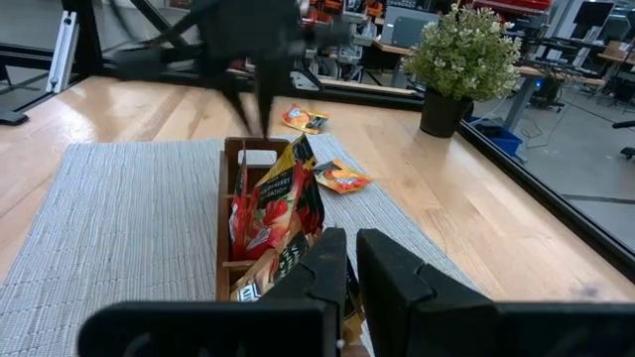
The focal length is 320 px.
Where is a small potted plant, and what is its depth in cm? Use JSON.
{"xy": [461, 50], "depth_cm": 50.3}
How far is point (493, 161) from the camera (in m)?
0.55
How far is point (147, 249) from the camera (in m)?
0.27
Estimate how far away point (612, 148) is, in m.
3.25
